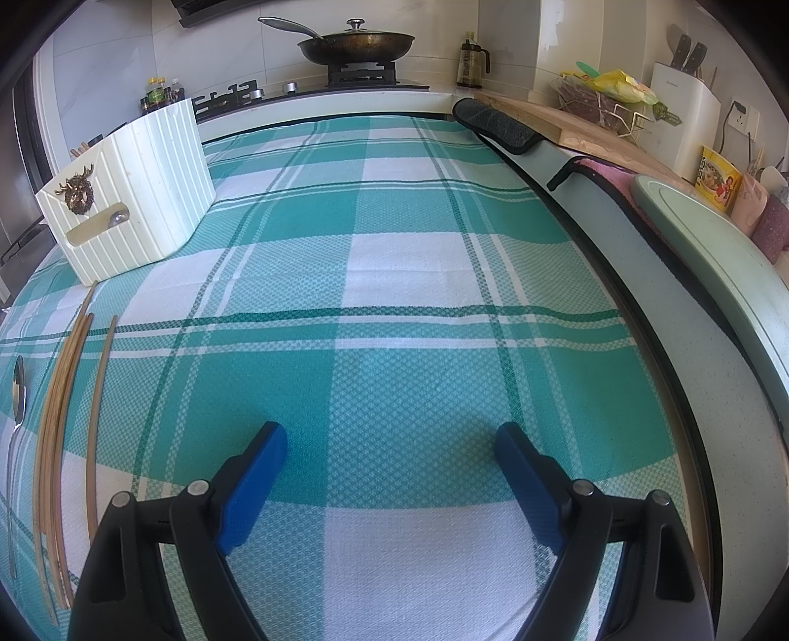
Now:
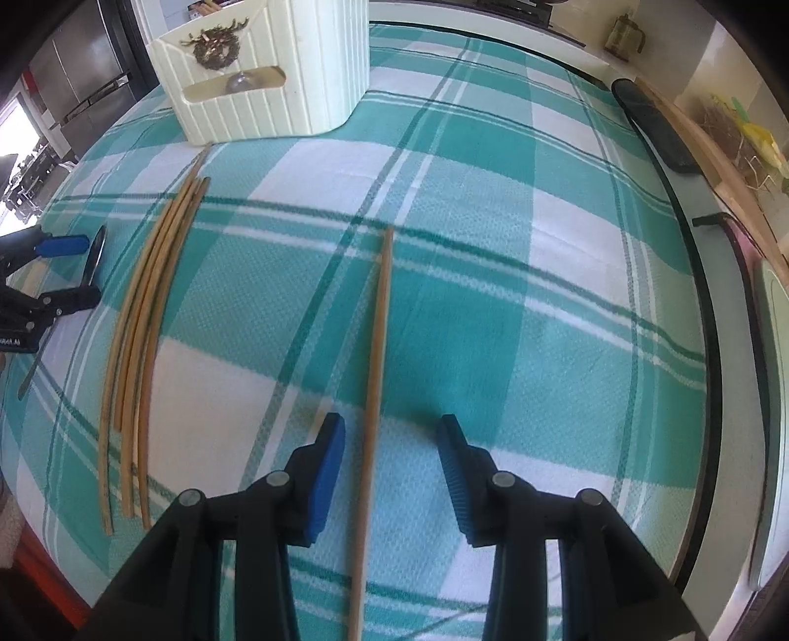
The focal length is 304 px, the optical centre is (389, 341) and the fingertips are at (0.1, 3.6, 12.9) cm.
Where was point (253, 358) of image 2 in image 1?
[116, 458]
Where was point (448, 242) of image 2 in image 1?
[259, 317]
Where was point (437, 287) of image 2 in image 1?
[245, 360]
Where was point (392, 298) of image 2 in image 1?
[209, 381]
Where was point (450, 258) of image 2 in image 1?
[260, 330]
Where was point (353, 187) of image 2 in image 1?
[187, 295]
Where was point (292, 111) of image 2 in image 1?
[142, 240]
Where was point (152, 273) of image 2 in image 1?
[55, 400]
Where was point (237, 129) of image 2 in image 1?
[111, 266]
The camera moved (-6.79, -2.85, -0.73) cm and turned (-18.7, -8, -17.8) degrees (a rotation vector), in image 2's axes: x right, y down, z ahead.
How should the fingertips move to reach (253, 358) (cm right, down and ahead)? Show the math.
In image 1: (116, 458)
Lens distortion: too large to triangulate
Depth ≈ 13.5 cm
Right of the camera ≈ -6.5 cm
Down from the camera ≈ 0.8 cm
Offset = (right, down, depth) − fingertips = (-6.5, 0.8, 13.5) − (0.1, 3.6, 12.9) = (-6.6, -2.8, 0.6) cm
Would the fingertips close on that exact spot? no
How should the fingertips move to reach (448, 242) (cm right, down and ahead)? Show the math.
In image 1: (259, 317)
Lens distortion: too large to triangulate
Depth ≈ 15.8 cm
Right of the camera ≈ 3.2 cm
Down from the camera ≈ -5.4 cm
Offset = (right, down, depth) − fingertips = (3.2, -5.4, 15.8) − (0.1, 3.6, 12.9) = (3.1, -9.0, 2.9) cm
Would the fingertips close on that exact spot? no
